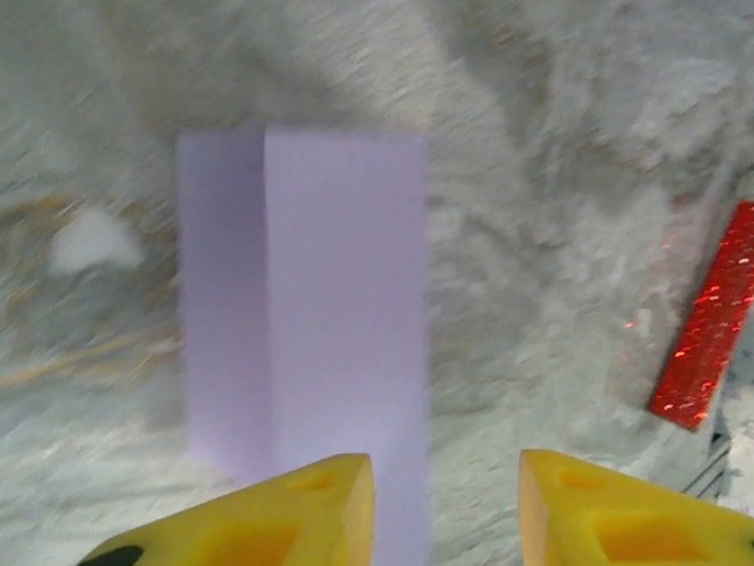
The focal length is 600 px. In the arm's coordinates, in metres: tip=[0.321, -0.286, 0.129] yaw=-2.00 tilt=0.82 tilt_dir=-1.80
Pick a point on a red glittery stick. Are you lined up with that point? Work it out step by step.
Red glittery stick: pixel (694, 371)
Spot straight below the gripper: (150, 302)
Offset right in the image ≈ 0.374 m
Offset up in the image ≈ -0.156 m
Image right, in the arm's axes = (cos(yaw), sin(yaw)) = (cos(-2.00), sin(-2.00)) = (-0.416, -0.909)
Image up, in the arm's axes = (-sin(yaw), cos(yaw)) = (0.909, -0.416)
Move = offset right × image right + offset up × image up = 0.374 × (-0.416, -0.909) + (-0.156) × (0.909, -0.416) = (-0.297, -0.275) m
New position = tip + move = (0.321, -0.286) + (-0.297, -0.275) = (0.024, -0.561) m
Length of the move = √((-0.297)² + (-0.275)²) = 0.405 m
Lined up (within 0.02 m)? 0.405 ≥ 0.02, so no
